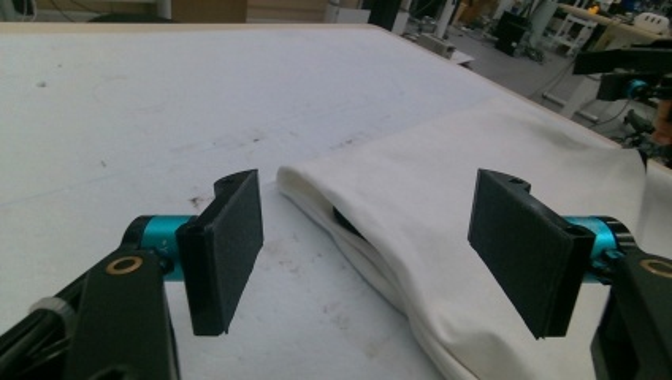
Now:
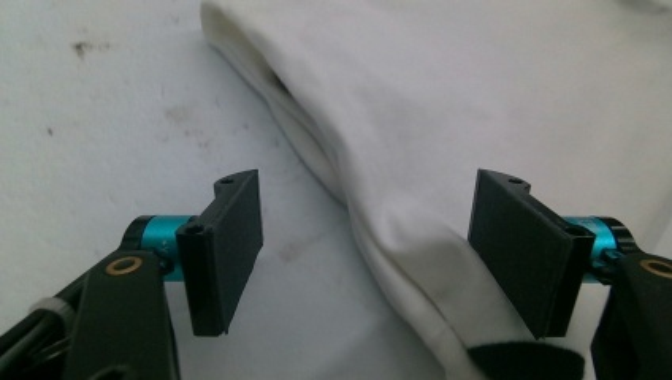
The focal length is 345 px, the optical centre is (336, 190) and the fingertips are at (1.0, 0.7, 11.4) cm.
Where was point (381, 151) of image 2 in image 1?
[425, 270]
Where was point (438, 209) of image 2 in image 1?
[469, 309]
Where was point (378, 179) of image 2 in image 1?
[427, 291]
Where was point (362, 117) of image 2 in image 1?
[409, 247]
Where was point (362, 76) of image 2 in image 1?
[402, 217]
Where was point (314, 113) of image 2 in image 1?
[378, 246]
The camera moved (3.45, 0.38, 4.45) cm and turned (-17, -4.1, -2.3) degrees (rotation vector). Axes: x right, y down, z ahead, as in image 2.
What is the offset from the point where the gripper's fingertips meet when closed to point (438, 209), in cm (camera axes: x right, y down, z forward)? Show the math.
Match in image 1: (469, 309)
Lens distortion: small
With the camera's turn undone = (469, 309) rotated by (17, 4.1, 2.3) degrees = (487, 210)
Disparity in x = 487 - 438 = 49 px
Pixels from centre = 487 - 336 = 151 px
Depth = (focal length · move right - pixels from centre · move ahead) / disparity = (345 · 3.45 - 151 · 4.45) / 49 = (1190.25 - 671.95) / 49 = 518.3 / 49 = 10.6 cm
Right of the camera = (x - centre x) · depth / focal length = (438 - 336) · 10.6 / 345 = 3.1 cm
Down from the camera = (y - centre y) · depth / focal length = (209 - 190) · 10.6 / 345 = 0.6 cm
Offset = (right, down, depth) - fingertips = (3.1, 0.6, 10.6) - (1.0, 0.7, 11.4) = (2.1, -0.1, -0.8) cm
Between the fingers? maybe
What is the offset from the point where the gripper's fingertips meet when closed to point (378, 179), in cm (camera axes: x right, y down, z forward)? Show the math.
Match in image 1: (427, 291)
Lens distortion: small
With the camera's turn undone = (427, 291) rotated by (17, 4.1, 2.3) degrees = (448, 191)
Disparity in x = 448 - 378 = 70 px
Pixels from centre = 448 - 336 = 112 px
Depth = (focal length · move right - pixels from centre · move ahead) / disparity = (345 · 3.45 - 112 · 4.45) / 70 = (1190.25 - 498.4) / 70 = 691.85 / 70 = 9.9 cm
Right of the camera = (x - centre x) · depth / focal length = (378 - 336) · 9.9 / 345 = 1.2 cm
Down from the camera = (y - centre y) · depth / focal length = (179 - 190) · 9.9 / 345 = -0.3 cm
Offset = (right, down, depth) - fingertips = (1.2, -0.3, 9.9) - (1.0, 0.7, 11.4) = (0.2, -1.0, -1.5) cm
Between the fingers? maybe
